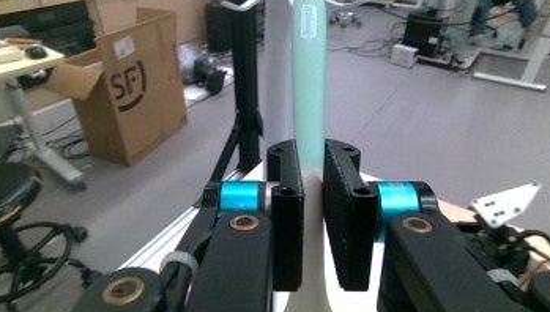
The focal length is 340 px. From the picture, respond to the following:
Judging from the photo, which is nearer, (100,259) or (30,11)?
(100,259)

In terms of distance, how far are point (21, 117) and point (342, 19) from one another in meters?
3.65

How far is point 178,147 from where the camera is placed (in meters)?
1.93

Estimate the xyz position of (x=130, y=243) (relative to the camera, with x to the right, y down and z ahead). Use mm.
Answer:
(-574, 346, 1357)

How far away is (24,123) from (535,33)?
430.4cm

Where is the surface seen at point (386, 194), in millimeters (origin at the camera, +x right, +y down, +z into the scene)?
(27, 9, 82)

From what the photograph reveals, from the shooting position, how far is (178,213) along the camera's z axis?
149.6 cm

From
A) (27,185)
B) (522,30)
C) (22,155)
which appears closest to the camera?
(27,185)

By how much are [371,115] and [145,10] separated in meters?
1.50

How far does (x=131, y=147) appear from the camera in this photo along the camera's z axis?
1.74 metres

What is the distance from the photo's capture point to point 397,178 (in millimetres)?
1706

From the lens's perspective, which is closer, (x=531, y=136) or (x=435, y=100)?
(x=531, y=136)

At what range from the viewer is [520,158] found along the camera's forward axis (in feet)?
6.11

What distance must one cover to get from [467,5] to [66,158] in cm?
352.0

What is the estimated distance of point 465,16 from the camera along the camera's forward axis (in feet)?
10.65

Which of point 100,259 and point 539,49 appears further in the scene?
point 539,49

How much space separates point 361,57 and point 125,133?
2.30 metres

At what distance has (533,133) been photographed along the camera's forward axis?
2086 millimetres

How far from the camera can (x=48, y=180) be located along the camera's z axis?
1674 mm

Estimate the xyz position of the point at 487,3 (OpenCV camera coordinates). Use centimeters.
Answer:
(215.7, -154.3, 341.1)

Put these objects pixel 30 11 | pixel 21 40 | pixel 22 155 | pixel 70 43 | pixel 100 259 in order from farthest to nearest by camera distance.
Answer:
pixel 70 43
pixel 30 11
pixel 22 155
pixel 21 40
pixel 100 259

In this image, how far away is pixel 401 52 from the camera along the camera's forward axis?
9.863 feet

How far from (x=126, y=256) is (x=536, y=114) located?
8.643ft
